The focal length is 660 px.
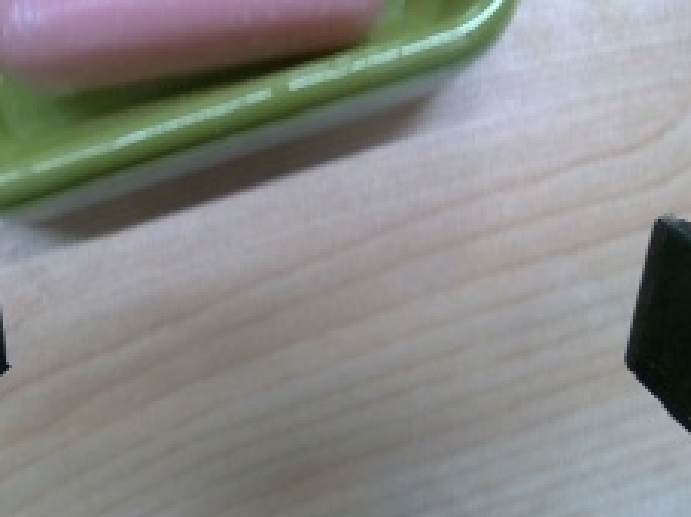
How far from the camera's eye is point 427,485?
0.527ft

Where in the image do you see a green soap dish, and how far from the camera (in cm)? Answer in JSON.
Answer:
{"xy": [211, 132], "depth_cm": 12.0}

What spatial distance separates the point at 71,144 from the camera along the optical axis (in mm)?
117

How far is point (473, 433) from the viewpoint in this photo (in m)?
0.162

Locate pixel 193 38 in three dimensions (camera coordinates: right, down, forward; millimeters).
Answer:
(-28, -40, 116)

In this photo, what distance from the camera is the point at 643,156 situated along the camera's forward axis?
0.169 m

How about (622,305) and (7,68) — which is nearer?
(7,68)

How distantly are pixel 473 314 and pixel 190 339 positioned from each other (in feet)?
0.219

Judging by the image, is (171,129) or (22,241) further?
(22,241)

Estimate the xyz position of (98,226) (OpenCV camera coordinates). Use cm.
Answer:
(-5.9, -0.8, 15.0)

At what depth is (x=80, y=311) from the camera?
0.492 feet

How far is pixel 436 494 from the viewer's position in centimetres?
16.1

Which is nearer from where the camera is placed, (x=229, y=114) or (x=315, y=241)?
(x=229, y=114)

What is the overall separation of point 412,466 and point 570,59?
4.13 inches

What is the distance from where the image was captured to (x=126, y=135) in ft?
0.385

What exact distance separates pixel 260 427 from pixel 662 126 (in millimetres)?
120

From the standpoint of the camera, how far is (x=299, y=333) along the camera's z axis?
6.17 inches
